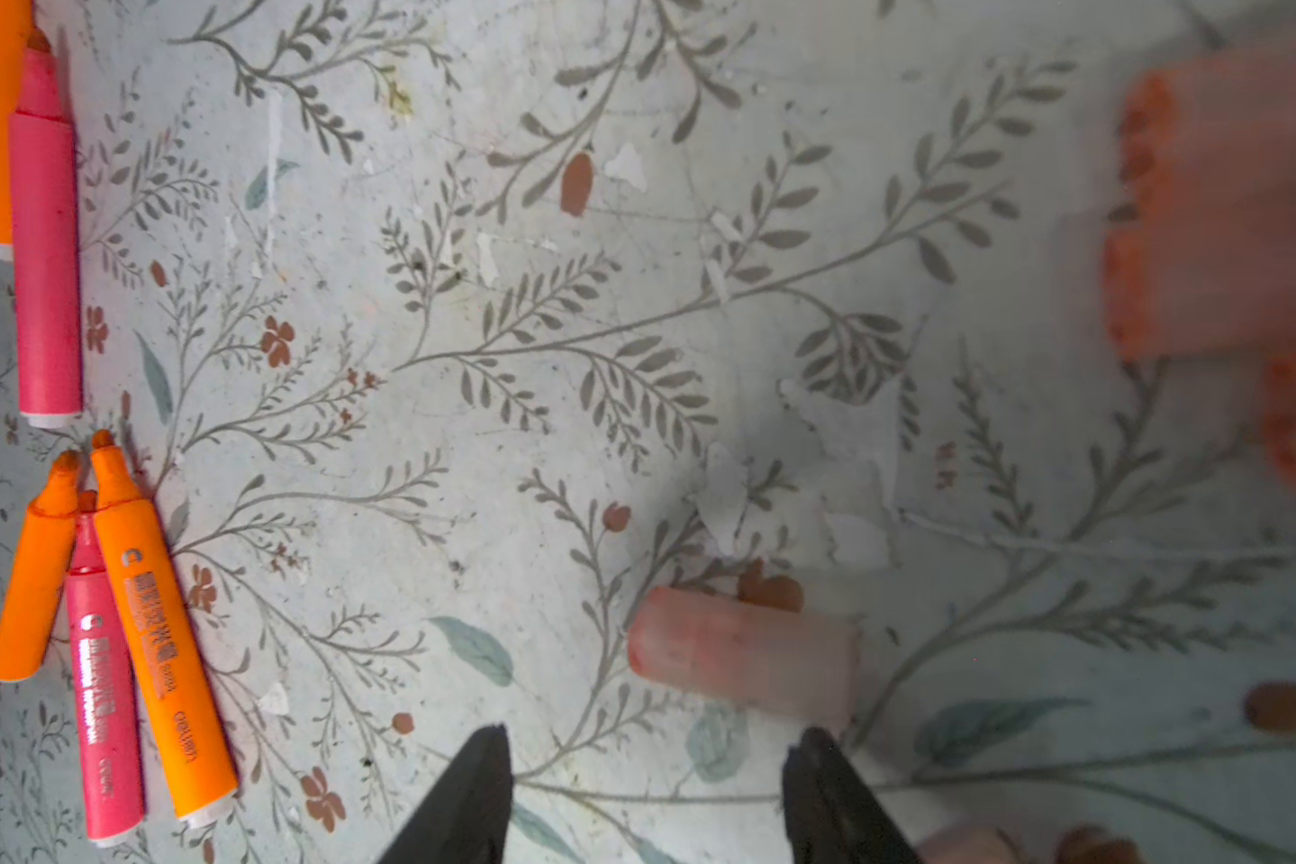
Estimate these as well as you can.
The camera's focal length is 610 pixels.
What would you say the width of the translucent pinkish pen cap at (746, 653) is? 0.7 in
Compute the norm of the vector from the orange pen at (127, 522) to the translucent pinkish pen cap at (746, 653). 8.1 in
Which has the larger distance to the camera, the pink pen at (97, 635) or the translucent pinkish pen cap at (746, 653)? the pink pen
